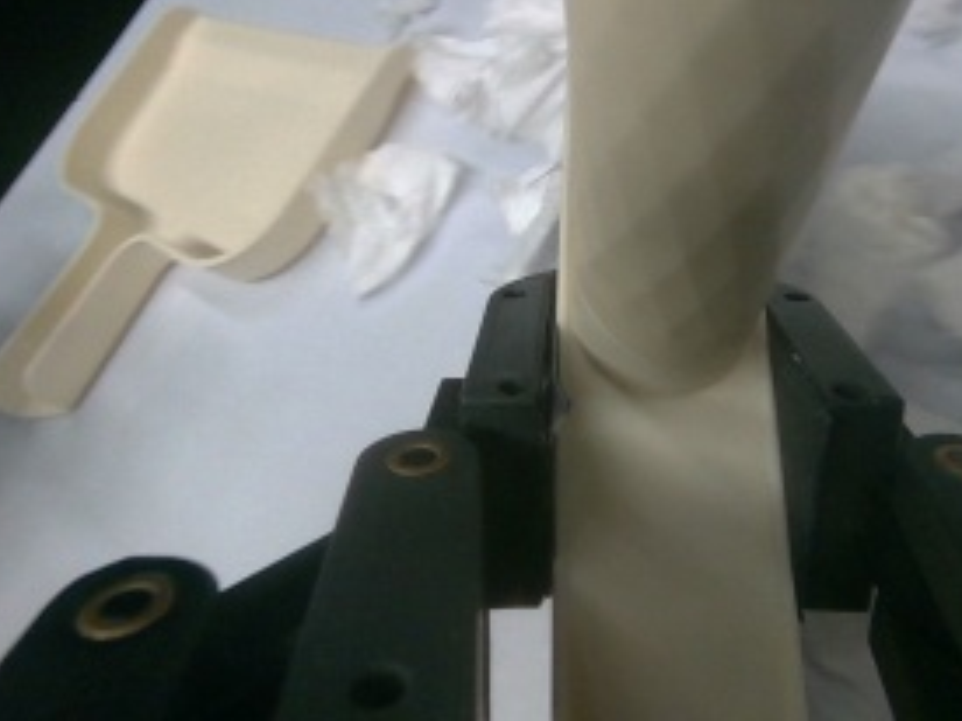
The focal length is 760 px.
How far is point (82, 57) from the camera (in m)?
0.443
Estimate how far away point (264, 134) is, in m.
0.300
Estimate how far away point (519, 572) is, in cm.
8.0
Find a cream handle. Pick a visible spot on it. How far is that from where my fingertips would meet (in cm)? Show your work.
Where the fingertips would meet: pixel (632, 344), depth ≈ 11.2 cm
Cream handle: pixel (40, 372), depth ≈ 27.0 cm
Forward = object depth − fingertip depth = 27.0 − 11.2 = 15.8 cm
Right of the fingertips ≈ -19.9 cm
Down from the fingertips ≈ 1.9 cm
Distance = √(forward² + right² + down²) = √(15.8² + (-19.9)² + 1.9²) = 25.5 cm
